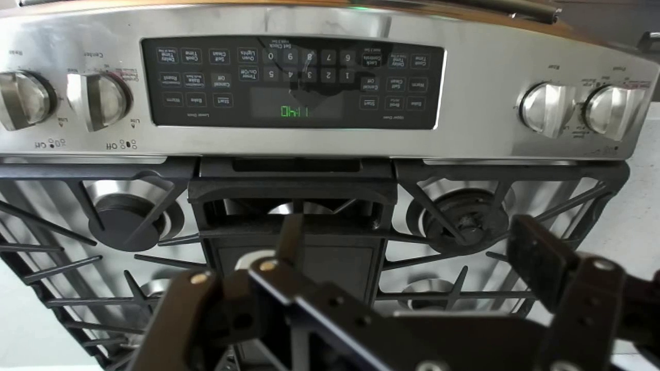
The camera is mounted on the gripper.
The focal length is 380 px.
Input: What is the Euclidean distance between the spot at 4,18 and the spot at 230,221?
a) 43.1 cm b) 100.5 cm c) 28.2 cm d) 65.8 cm
Output: c
Input: distance camera the spot at 377,234
a) 21.0 cm b) 100.9 cm c) 46.0 cm
Output: c
Input: Taking depth into account, what's the distance between the spot at 257,153 and the spot at 490,71?
a) 49.9 cm b) 25.2 cm c) 98.5 cm d) 194.6 cm
Output: b
